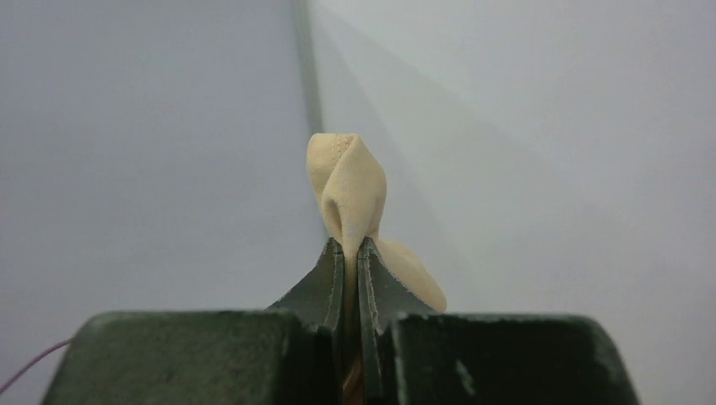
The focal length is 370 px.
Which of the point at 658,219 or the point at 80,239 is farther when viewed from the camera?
the point at 80,239

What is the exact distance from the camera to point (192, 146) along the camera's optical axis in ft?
2.65

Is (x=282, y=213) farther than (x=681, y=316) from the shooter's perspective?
Yes

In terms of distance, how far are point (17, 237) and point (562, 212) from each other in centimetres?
92.0

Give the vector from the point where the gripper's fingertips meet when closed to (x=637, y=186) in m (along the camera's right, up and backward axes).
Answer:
(0.342, 0.039, -0.288)

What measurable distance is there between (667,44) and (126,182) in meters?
0.89

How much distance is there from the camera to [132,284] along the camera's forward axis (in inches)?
30.91

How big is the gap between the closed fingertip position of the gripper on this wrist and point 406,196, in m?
0.62

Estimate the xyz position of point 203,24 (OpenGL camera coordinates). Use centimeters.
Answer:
(-32.9, 38.9, -78.1)

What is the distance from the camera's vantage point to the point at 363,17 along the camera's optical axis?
0.74 metres

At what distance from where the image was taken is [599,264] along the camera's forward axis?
0.49m

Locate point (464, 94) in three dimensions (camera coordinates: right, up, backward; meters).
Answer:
(0.179, 0.181, -0.599)

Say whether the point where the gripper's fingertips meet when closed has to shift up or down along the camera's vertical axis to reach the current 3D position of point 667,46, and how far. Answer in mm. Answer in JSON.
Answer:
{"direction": "up", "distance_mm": 188}

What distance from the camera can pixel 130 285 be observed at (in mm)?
782

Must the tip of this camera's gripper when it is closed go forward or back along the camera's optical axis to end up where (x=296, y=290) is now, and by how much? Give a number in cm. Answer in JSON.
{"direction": "back", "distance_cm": 5.9}

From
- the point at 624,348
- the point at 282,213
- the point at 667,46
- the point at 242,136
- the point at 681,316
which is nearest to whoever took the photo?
the point at 667,46

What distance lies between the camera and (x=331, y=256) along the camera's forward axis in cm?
11.7

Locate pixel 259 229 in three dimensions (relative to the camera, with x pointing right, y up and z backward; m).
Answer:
(-0.249, -0.067, -0.941)

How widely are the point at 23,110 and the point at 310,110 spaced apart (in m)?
0.58

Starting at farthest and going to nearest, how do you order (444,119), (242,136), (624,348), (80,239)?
(242,136), (80,239), (444,119), (624,348)

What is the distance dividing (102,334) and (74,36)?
2.806 ft

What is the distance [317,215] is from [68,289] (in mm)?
577

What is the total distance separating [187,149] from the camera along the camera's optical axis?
2.627ft

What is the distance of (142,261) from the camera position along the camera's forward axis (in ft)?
2.58

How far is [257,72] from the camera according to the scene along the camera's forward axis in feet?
2.83

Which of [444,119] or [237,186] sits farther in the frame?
[237,186]

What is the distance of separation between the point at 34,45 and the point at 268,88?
432 millimetres
